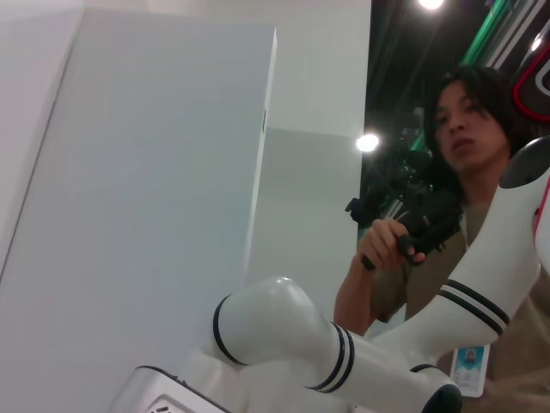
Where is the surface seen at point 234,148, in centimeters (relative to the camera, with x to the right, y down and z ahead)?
(-6.2, -10.7, 92.5)

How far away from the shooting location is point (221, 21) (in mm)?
1054

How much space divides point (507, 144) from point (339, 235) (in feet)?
3.406

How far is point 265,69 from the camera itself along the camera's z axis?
1.003m

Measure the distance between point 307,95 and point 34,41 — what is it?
1542 millimetres

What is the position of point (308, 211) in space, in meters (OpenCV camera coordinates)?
(0.157, 0.009, 2.073)

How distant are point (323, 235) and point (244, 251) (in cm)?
121.1

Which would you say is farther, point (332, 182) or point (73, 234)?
point (332, 182)

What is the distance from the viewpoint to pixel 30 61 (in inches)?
34.87

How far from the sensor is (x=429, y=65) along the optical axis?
5099 millimetres

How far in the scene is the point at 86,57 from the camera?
1.002m

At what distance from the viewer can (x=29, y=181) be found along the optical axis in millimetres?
892

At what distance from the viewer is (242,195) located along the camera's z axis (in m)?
0.886

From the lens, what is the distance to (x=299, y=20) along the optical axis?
2.502 meters

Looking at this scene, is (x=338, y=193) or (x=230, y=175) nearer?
(x=230, y=175)

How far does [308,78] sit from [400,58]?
3.183m

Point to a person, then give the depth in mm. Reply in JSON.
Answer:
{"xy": [468, 172], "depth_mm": 1074}
